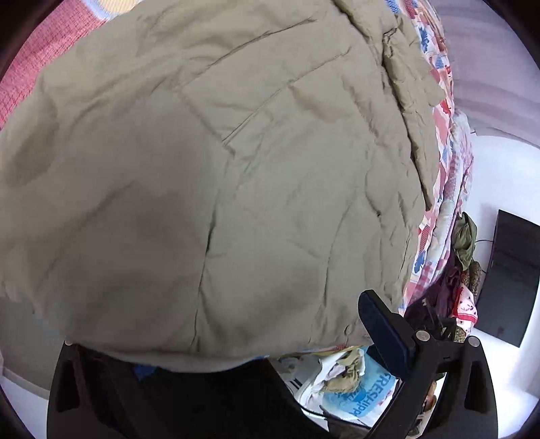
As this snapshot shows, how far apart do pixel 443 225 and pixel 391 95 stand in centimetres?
74.3

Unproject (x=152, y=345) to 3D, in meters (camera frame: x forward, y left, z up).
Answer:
(0.071, 0.053, -0.050)

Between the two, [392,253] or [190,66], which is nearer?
[190,66]

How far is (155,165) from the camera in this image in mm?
69

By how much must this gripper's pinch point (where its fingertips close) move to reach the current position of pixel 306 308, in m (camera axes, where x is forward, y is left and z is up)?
(0.006, -0.024, -0.019)

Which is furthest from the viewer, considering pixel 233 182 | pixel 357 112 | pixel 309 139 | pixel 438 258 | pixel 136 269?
pixel 438 258

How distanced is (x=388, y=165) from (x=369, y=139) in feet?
0.172

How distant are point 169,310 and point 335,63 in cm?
19.3

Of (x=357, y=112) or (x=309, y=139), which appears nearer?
(x=309, y=139)

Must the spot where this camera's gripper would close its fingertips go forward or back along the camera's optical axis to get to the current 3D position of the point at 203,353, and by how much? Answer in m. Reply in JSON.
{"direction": "back", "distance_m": 0.041}

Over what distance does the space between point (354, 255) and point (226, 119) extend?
0.478ft

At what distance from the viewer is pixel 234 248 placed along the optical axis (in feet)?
0.323

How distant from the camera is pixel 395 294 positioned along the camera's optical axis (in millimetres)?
359

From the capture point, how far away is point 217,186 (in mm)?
89

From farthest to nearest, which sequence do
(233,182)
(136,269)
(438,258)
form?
(438,258), (233,182), (136,269)

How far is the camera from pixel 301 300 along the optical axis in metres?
0.133

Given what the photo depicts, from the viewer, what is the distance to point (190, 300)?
85mm

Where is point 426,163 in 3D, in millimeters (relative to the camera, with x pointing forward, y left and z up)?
(308, -300, 131)

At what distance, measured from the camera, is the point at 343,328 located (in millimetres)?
173

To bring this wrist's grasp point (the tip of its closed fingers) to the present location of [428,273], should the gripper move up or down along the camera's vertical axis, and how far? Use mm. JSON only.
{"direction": "down", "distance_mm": 131}

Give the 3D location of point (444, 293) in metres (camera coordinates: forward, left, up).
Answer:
(0.589, -0.685, -0.247)

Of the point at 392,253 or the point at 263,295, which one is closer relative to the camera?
the point at 263,295

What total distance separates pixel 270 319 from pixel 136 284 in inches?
3.07

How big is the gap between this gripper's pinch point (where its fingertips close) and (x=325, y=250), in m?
0.046

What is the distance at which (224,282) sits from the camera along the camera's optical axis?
96mm

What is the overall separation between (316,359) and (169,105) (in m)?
0.906

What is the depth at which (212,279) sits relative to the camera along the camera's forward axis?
92mm
